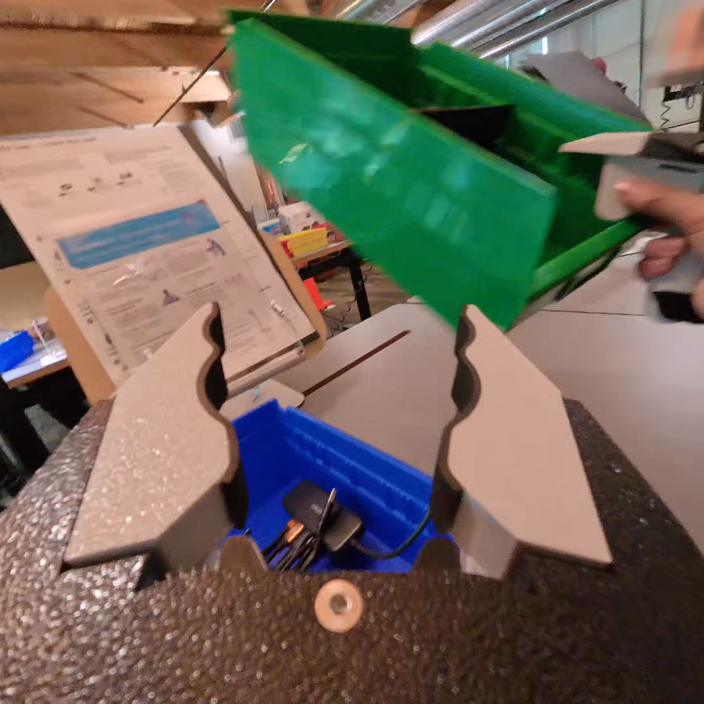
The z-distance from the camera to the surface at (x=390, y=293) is 3915mm.
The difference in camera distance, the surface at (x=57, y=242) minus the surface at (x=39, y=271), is -908mm.
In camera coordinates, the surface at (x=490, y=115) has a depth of 326mm.
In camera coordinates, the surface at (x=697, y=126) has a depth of 4065mm.
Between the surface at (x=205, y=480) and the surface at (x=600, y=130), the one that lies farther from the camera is the surface at (x=600, y=130).
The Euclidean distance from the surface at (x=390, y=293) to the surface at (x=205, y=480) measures 3917mm.
